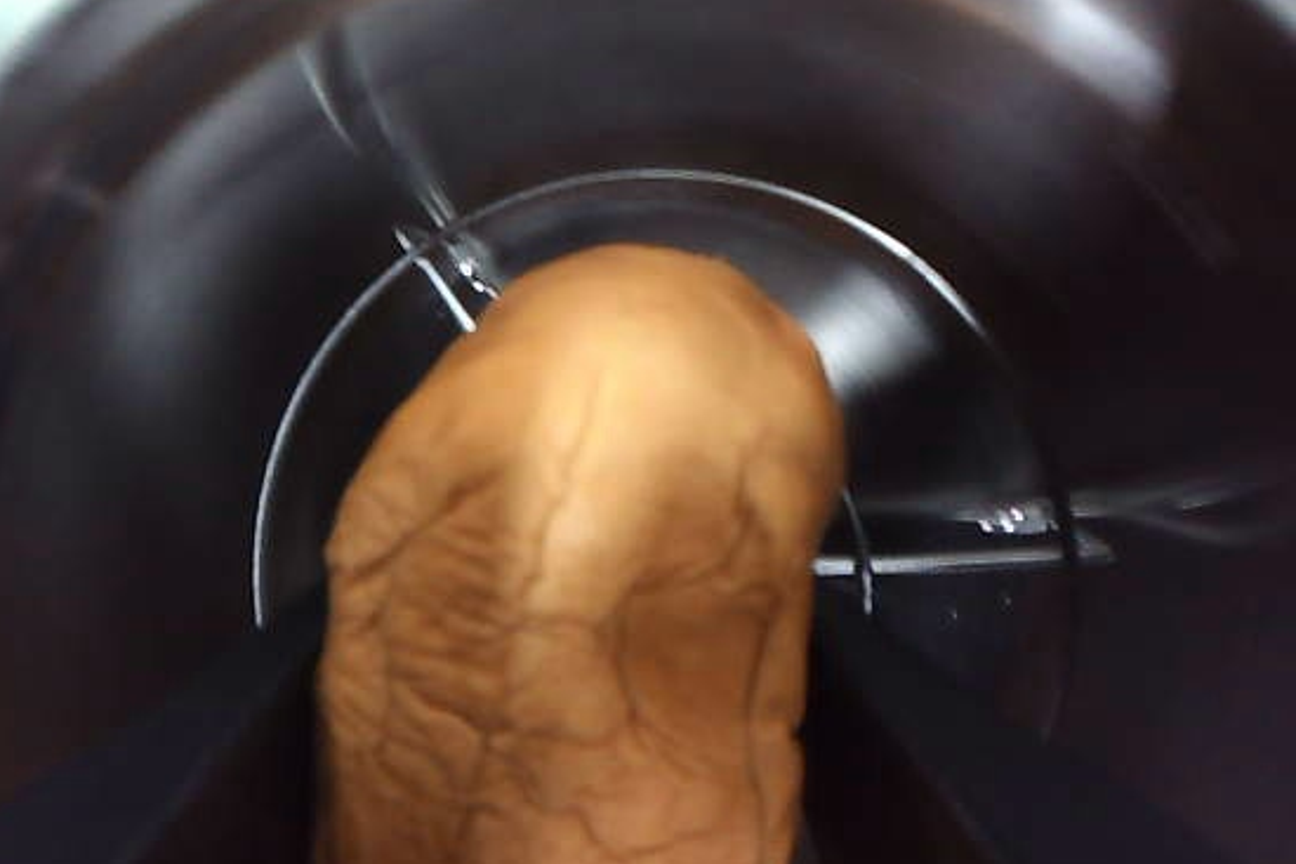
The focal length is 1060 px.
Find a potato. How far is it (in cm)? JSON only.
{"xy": [580, 587], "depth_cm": 9.0}
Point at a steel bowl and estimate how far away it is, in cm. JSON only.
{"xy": [71, 377], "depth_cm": 13.6}
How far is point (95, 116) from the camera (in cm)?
13.8
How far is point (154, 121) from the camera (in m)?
0.14
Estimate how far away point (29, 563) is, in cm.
12.5
